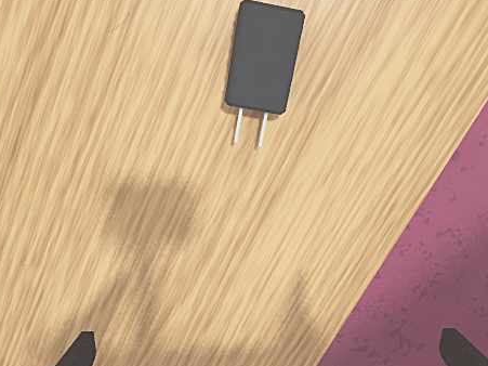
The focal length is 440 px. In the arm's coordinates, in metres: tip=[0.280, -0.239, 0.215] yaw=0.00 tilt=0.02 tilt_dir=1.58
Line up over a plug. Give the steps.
Plug: pixel (263, 59)
Where the gripper would land: (250, 184)
Offset right in the picture ≈ 0.005 m
Offset up in the picture ≈ 0.068 m
Picture right, in the arm's axes = (cos(yaw), sin(yaw)) = (cos(0.00), sin(0.00)) = (1.000, 0.000)
Picture up, in the arm's axes = (-sin(yaw), cos(yaw)) = (0.000, 1.000)
Move = offset right × picture right + offset up × picture up = 0.005 × (1.000, 0.000) + 0.068 × (0.000, 1.000) = (0.005, 0.068) m
Goal = tip + move = (0.280, -0.239) + (0.005, 0.068) = (0.285, -0.171) m
Distance to move = √(0.005² + 0.068²) = 0.068 m
Lined up to begin with (within 0.02 m)? 0.068 ≥ 0.02, so no
